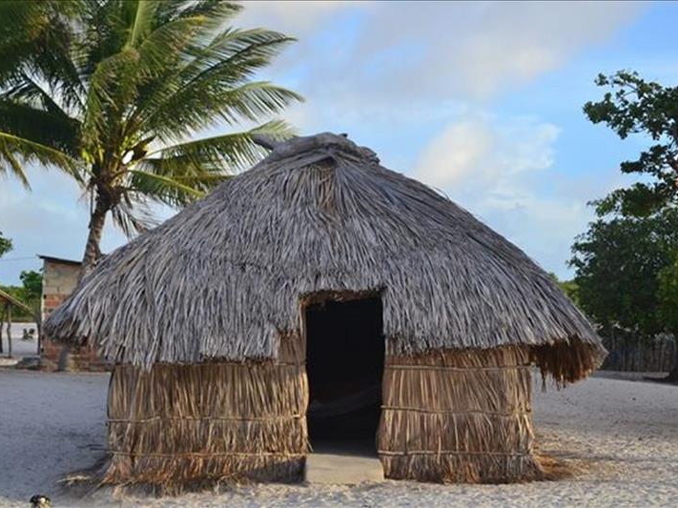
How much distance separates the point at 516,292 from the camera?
9.15 m

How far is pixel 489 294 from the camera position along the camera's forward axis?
29.7 feet

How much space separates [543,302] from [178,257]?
11.2 feet

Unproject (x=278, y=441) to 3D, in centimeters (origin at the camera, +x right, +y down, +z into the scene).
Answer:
(-54, 170, 905)

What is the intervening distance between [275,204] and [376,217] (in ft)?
3.35

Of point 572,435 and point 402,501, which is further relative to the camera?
point 572,435

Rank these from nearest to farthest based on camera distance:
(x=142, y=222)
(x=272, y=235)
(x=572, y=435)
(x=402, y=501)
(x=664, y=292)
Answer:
(x=402, y=501) < (x=272, y=235) < (x=572, y=435) < (x=664, y=292) < (x=142, y=222)

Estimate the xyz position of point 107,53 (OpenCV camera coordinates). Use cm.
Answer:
(-426, -368, 1846)

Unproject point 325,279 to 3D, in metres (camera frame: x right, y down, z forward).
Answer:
(-0.12, 0.23, 9.07)

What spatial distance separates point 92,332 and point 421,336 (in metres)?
2.92

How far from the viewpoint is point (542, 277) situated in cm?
951

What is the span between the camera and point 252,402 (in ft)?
29.7

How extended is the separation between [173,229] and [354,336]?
4.67 m

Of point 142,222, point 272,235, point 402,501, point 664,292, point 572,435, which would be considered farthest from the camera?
point 142,222

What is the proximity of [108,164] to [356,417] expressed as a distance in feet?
28.7

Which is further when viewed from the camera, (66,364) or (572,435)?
(66,364)

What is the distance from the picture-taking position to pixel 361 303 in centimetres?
1373

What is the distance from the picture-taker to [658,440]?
40.0ft

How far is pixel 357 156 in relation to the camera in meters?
10.9

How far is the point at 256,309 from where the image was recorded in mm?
8989

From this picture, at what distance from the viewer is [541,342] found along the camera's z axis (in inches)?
348

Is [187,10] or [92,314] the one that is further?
[187,10]

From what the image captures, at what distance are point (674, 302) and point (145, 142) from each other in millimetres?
10115
